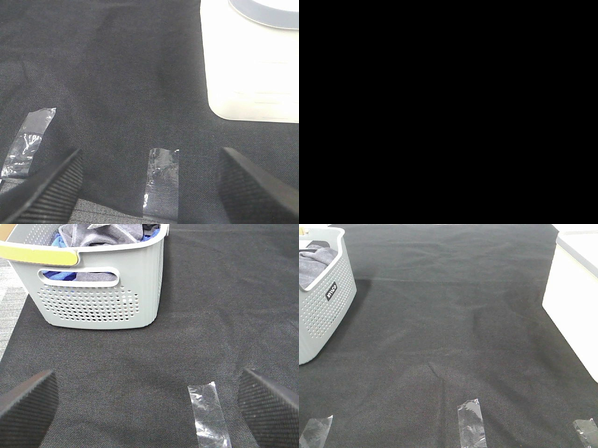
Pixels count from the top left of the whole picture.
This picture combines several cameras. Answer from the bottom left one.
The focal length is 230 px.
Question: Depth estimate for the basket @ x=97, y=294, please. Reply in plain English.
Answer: It's about 37 cm away.

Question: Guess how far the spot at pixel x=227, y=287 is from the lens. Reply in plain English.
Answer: The depth is 53 cm.

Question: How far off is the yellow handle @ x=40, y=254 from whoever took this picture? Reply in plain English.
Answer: About 31 cm.

